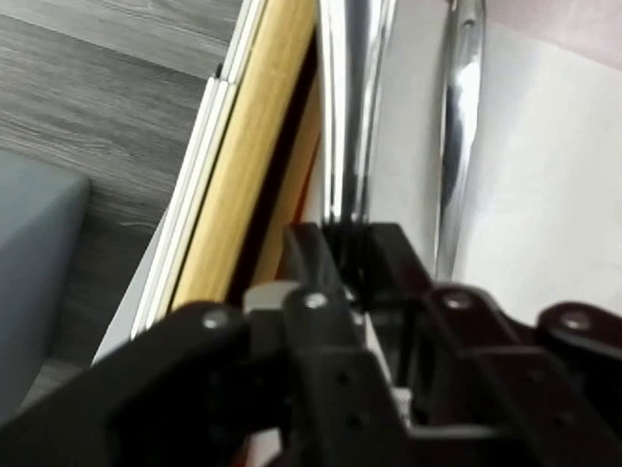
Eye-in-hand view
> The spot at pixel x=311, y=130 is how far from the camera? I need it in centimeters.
20.1
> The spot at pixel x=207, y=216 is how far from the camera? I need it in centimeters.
18.7
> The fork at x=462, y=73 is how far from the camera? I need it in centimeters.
23.6
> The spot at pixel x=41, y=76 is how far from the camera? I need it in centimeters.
92.6
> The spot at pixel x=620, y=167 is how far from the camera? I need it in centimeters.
24.9
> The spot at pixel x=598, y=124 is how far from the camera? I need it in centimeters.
24.6
